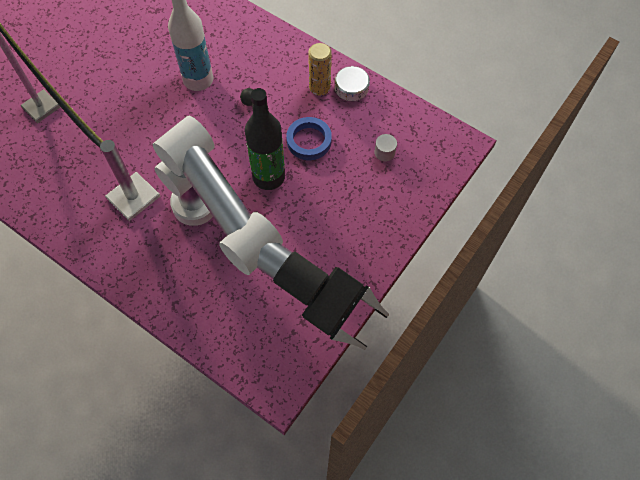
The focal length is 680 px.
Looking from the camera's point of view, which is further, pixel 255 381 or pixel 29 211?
pixel 29 211

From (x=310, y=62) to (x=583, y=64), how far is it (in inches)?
62.07

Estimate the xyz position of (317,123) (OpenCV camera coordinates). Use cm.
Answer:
(-0.6, -27.5, 159.5)

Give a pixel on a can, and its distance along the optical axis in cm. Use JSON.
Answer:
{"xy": [320, 69], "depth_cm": 156.7}

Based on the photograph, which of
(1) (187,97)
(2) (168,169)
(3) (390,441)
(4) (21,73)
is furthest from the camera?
(3) (390,441)

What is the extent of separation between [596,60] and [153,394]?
158.5cm

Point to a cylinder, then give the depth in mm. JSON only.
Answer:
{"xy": [385, 147], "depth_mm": 1547}

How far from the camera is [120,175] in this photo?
4.654ft

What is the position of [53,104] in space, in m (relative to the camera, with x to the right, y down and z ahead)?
(-0.641, -0.326, 1.627)

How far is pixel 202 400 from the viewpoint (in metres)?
2.107

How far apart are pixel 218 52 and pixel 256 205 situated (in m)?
0.456

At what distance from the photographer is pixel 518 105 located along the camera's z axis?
8.523 feet

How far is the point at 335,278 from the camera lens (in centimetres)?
118.7

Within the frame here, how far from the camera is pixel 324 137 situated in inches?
63.24

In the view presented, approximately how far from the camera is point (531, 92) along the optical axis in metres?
2.625

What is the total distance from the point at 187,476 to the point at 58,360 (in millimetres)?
565

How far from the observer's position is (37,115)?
5.290 feet

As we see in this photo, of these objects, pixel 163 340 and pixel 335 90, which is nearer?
pixel 163 340

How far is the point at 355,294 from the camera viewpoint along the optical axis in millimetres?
1183
